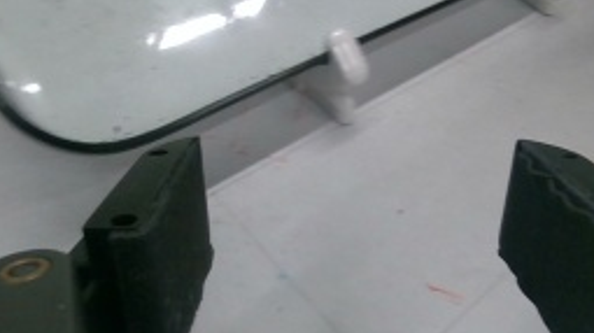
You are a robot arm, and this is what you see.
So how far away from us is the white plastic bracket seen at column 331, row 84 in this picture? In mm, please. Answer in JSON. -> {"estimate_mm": 209}
